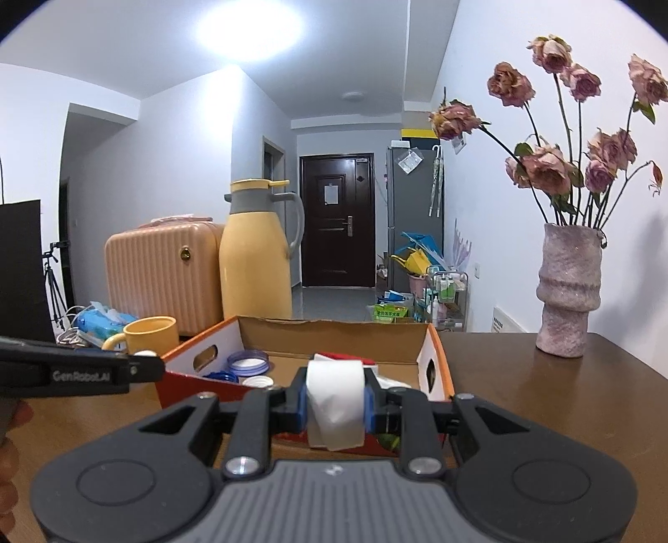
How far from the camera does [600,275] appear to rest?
411 mm

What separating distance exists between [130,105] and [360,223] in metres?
3.745

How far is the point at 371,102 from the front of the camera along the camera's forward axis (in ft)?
11.877

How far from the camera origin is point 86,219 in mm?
3023

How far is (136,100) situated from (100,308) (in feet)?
12.183

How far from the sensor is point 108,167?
282.3 centimetres

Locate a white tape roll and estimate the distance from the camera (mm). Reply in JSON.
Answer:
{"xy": [335, 397], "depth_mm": 115}

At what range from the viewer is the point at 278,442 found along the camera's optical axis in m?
0.294

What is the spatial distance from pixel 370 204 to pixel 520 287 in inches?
148.46

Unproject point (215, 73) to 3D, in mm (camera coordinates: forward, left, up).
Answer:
(2417, 1256, 2387)

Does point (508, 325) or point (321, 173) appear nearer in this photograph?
point (508, 325)

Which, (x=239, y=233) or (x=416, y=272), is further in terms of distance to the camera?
(x=416, y=272)

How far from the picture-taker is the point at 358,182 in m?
4.590

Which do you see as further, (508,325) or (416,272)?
(416,272)

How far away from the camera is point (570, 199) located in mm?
416

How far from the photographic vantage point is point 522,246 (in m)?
1.125

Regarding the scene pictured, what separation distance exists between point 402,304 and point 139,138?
3464 mm

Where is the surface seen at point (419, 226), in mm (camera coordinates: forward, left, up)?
(2954, -839, 750)
